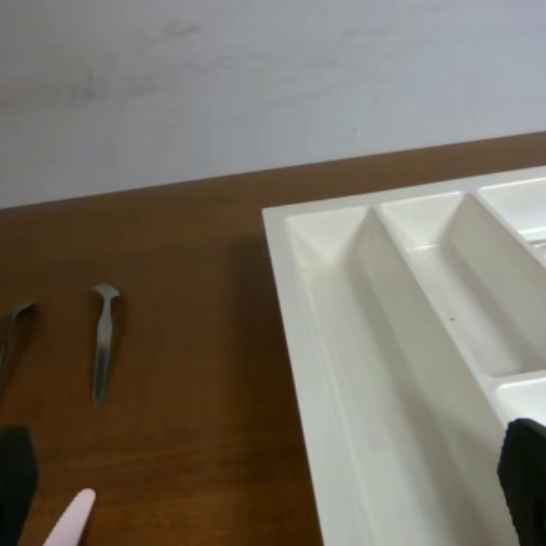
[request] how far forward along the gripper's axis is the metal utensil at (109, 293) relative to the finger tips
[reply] 0.303 m
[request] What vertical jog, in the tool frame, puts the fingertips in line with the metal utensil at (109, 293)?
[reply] 0.129 m down
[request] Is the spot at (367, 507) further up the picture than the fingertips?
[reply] no
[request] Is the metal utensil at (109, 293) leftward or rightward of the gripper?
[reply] left
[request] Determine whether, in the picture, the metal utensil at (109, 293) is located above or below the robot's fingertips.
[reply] above
